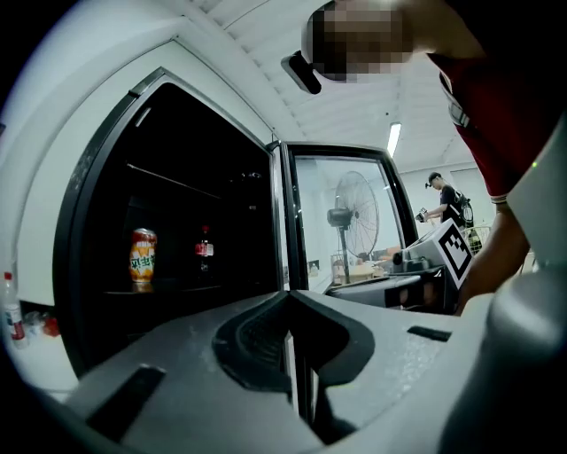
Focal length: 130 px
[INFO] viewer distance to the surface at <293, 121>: 2026 mm
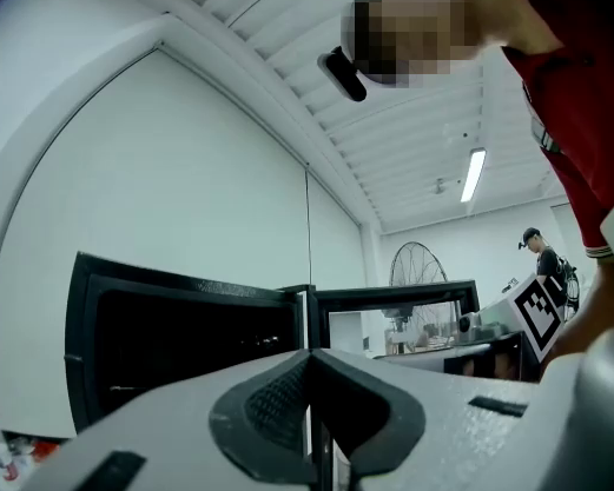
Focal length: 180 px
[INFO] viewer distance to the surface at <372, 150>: 2210 mm
